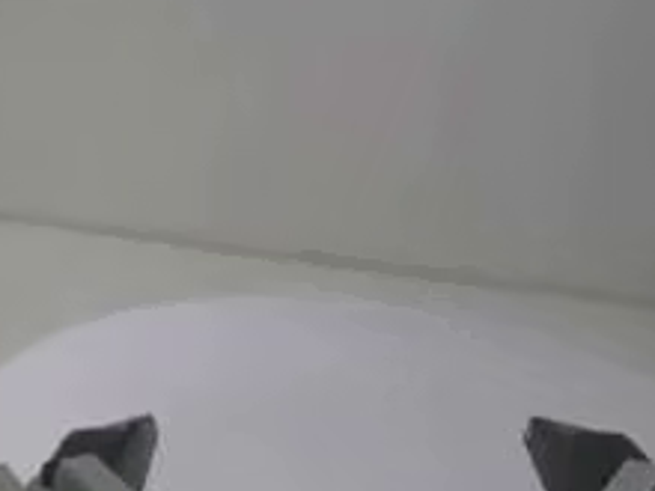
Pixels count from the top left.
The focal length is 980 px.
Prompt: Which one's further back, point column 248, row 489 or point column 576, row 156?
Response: point column 576, row 156

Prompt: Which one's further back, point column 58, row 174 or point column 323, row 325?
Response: point column 58, row 174

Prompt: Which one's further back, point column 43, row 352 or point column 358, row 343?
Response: point column 358, row 343

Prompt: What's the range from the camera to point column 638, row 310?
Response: 26.5 inches

